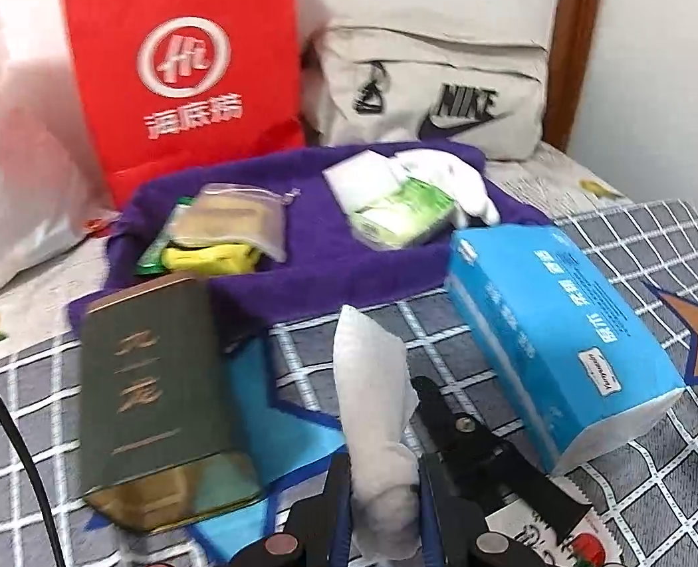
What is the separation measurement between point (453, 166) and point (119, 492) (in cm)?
33.3

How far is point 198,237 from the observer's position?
282 millimetres

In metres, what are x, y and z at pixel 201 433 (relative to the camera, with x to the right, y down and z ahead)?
(-0.059, 0.057, 0.146)

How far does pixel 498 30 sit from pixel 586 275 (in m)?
0.434

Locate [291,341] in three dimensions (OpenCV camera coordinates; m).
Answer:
(-0.037, 0.036, 0.259)

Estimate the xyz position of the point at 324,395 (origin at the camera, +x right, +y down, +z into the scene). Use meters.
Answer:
(-0.015, 0.063, 0.227)

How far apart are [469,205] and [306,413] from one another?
0.684ft

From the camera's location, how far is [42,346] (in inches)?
9.50

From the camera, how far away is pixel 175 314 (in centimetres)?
19.6

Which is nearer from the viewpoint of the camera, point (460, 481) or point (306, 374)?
point (460, 481)

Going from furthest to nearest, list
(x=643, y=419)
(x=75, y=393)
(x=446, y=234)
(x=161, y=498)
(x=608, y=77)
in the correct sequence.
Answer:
(x=608, y=77) > (x=446, y=234) > (x=75, y=393) > (x=643, y=419) > (x=161, y=498)

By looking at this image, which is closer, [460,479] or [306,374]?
[460,479]

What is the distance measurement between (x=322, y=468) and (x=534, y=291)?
0.498ft

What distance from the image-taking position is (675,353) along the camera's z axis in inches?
9.74

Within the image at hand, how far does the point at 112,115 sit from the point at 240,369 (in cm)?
30.7

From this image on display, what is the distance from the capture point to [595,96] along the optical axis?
59.7 cm

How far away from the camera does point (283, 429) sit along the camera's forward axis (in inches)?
8.36

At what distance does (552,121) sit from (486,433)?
709mm

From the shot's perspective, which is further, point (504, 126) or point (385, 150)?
point (504, 126)

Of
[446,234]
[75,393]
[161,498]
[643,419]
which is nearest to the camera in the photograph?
[161,498]

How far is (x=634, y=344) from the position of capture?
0.181 metres

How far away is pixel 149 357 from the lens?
0.572ft

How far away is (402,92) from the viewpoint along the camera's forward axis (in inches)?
16.62
